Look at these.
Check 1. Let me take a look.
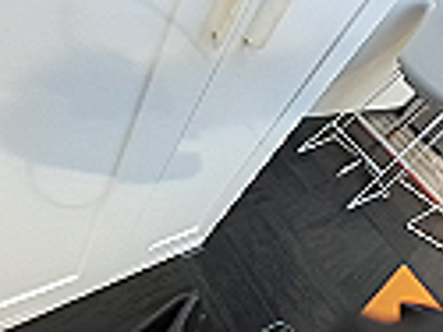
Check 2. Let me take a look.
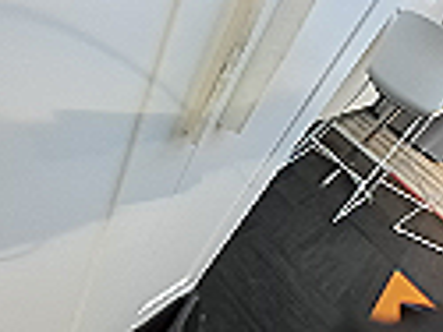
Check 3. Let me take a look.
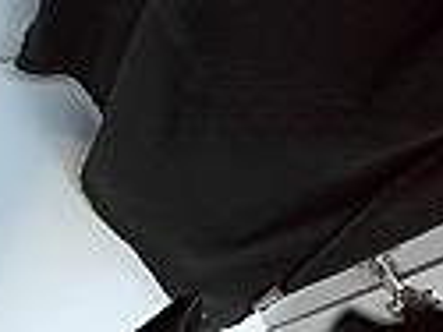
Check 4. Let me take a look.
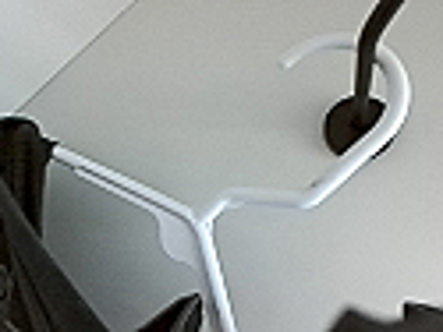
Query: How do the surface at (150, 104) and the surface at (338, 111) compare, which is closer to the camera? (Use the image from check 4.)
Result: The surface at (338, 111).
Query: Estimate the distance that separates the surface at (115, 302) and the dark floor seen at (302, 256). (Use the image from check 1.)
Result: 0.88 m.
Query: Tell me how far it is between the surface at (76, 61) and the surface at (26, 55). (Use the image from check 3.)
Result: 0.05 m.
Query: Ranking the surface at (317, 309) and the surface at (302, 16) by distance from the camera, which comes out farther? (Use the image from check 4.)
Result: The surface at (302, 16).
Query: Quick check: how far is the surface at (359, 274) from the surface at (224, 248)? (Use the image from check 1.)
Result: 0.77 m.
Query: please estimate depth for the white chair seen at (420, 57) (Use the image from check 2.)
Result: 1.45 m.
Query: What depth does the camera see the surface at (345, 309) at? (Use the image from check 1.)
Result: 1.38 m.
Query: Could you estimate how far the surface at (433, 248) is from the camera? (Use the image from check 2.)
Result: 2.13 m.
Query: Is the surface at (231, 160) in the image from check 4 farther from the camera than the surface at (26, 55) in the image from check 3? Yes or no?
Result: No.
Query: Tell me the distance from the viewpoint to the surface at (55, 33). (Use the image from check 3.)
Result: 0.35 m.
